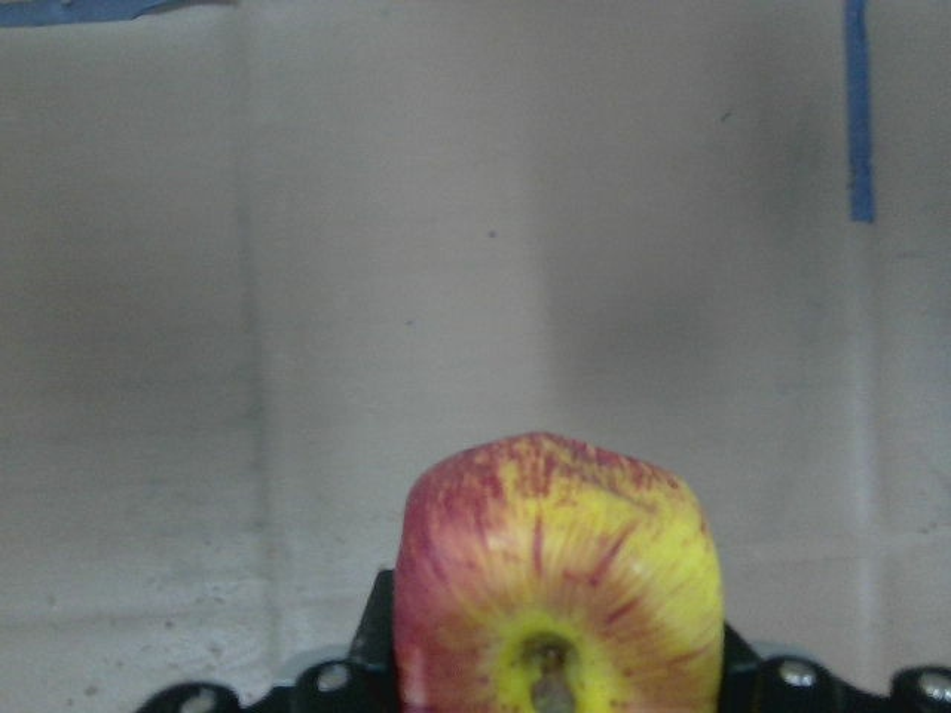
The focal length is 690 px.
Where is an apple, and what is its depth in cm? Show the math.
Pixel: (556, 575)
Edges: (394, 572), (718, 572)
Size in pixels = 718 - 394 = 324 px
Physical size ≈ 6.3 cm
Distance = focal length × physical size / size in pixels = 690 × 6.3 / 324 = 13.4 cm
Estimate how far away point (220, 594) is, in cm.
27.3
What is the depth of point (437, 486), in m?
0.141
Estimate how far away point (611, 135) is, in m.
0.271
